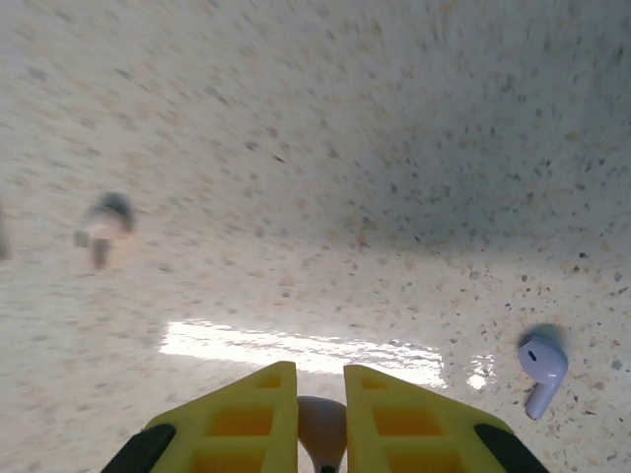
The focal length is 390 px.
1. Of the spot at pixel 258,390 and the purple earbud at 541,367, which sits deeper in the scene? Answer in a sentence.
In terms of distance to the camera, between the spot at pixel 258,390 and the purple earbud at 541,367 the larger belongs to the purple earbud at 541,367.
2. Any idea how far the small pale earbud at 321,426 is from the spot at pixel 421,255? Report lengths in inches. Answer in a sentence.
In the real scene, the small pale earbud at 321,426 and the spot at pixel 421,255 are separated by 3.1 in, point to point.
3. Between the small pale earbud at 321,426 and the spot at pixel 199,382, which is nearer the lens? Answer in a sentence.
Between the small pale earbud at 321,426 and the spot at pixel 199,382, the nearer to the camera turns out to be the small pale earbud at 321,426.
